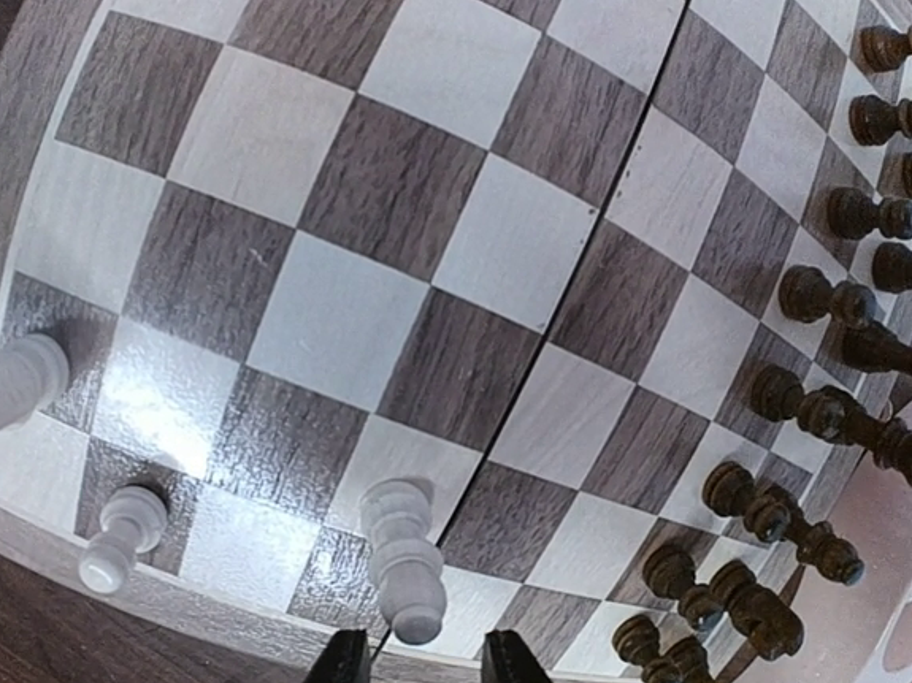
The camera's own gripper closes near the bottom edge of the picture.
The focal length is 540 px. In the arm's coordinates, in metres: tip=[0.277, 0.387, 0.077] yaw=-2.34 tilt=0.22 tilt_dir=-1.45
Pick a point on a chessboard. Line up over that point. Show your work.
Chessboard: pixel (457, 243)
Where the gripper would land: (403, 553)
Offset right in the picture ≈ 0.013 m
Offset up in the picture ≈ 0.074 m
Picture right, in the arm's axes = (cos(yaw), sin(yaw)) = (cos(-2.34), sin(-2.34)) = (-0.696, -0.718)
Picture up, in the arm's axes = (-sin(yaw), cos(yaw)) = (0.718, -0.696)
Move = offset right × picture right + offset up × picture up = 0.013 × (-0.696, -0.718) + 0.074 × (0.718, -0.696) = (0.044, -0.061) m
Target = tip + move = (0.277, 0.387) + (0.044, -0.061) = (0.321, 0.326) m
Distance to move = √(0.044² + (-0.061)²) = 0.075 m
Already lined up (within 0.02 m)? 0.075 ≥ 0.02, so no
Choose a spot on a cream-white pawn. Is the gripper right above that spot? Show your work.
Cream-white pawn: pixel (406, 563)
Where the gripper would land: (403, 553)
Offset right in the picture ≈ -0.002 m
Offset up in the picture ≈ 0.016 m
Picture right, in the arm's axes = (cos(yaw), sin(yaw)) = (cos(-2.34), sin(-2.34)) = (-0.696, -0.718)
Picture up, in the arm's axes = (-sin(yaw), cos(yaw)) = (0.718, -0.696)
Move = offset right × picture right + offset up × picture up = -0.002 × (-0.696, -0.718) + 0.016 × (0.718, -0.696) = (0.013, -0.010) m
Target = tip + move = (0.277, 0.387) + (0.013, -0.010) = (0.290, 0.377) m
Distance to move = √(0.013² + (-0.010)²) = 0.016 m
Lined up (within 0.02 m)? 0.016 < 0.02, so yes
